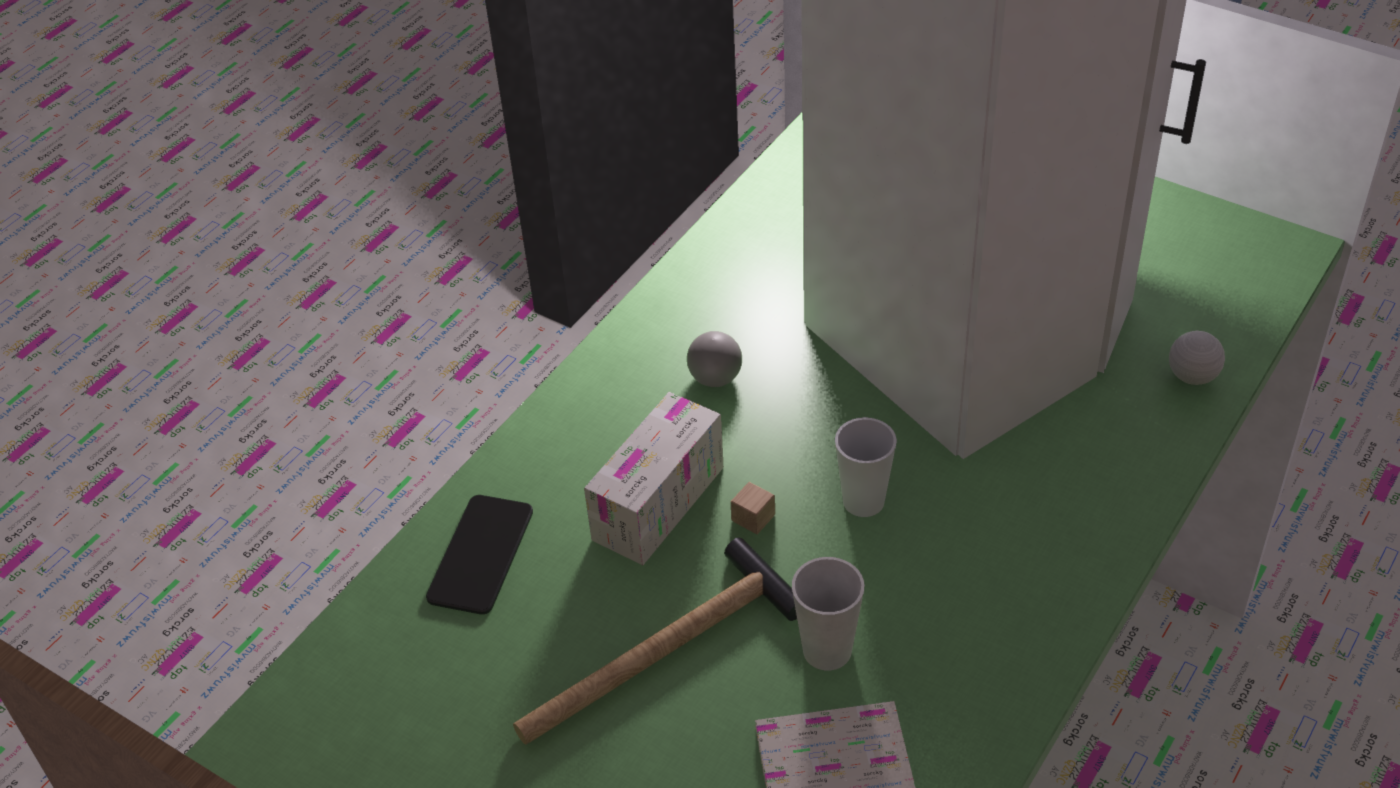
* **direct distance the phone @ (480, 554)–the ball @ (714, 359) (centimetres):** 36
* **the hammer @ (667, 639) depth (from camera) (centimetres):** 182
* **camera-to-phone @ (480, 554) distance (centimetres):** 192
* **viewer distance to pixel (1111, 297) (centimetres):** 199
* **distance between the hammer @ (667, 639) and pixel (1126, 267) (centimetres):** 68
